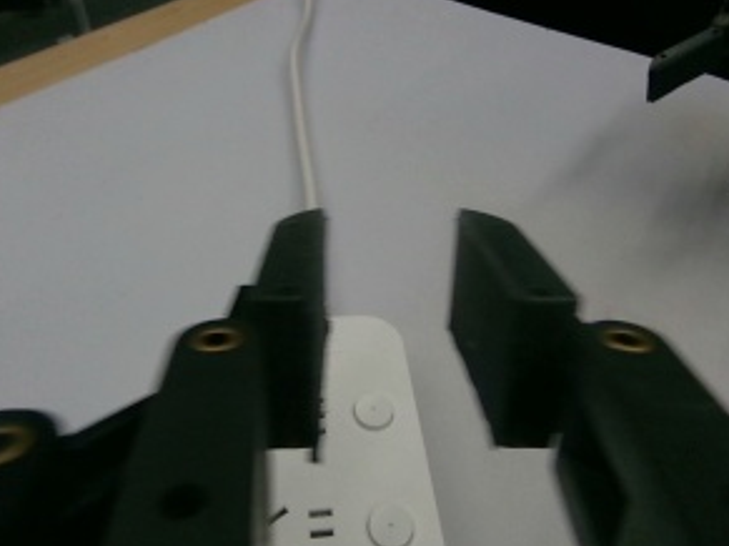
What is the direct line distance between the spot at pixel (31, 174) and the spot at pixel (339, 11) (centimetres)? Reply in plain English. -> Roughly 33.9cm in a straight line.
Which is more close to camera, the spot at pixel (346, 139) or the spot at pixel (189, 234)? Reply in plain English. -> The spot at pixel (189, 234), I think.
How far is the spot at pixel (31, 174) from me, looking through this camera (centimetres)? Reply in plain English. -> Approximately 34.7cm.
Depth-wise, the spot at pixel (361, 394) or the spot at pixel (244, 229): which comes first? Reply in plain English. -> The spot at pixel (361, 394) is in front.
Compute the depth of the spot at pixel (339, 11) in camera coordinates. Measure in centimetres. Reply in plain English. -> Looks like 54.5cm.
